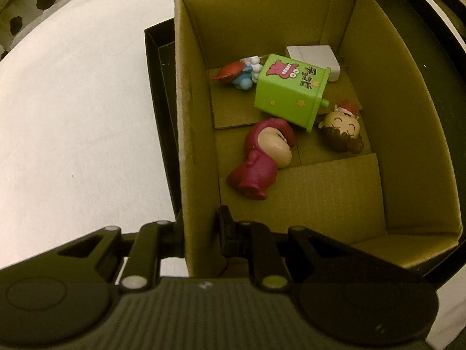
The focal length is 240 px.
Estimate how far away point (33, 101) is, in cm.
28.5
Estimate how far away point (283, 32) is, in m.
0.192
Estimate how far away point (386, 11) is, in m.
0.208
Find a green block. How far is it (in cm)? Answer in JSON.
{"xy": [289, 90], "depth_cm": 16.6}
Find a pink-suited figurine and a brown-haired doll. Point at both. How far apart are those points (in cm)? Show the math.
Pink-suited figurine: at (268, 143), depth ≈ 17.6 cm
Brown-haired doll: at (339, 127), depth ≈ 17.7 cm
Offset in the image plane ≈ 6.6 cm
Depth offset = 17.7 − 17.6 = 0.1 cm
Total distance = √(offset in the image plane² + depth offset²) = √(6.6² + 0.1²) = 6.6 cm
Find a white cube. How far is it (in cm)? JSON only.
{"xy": [320, 55], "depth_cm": 19.8}
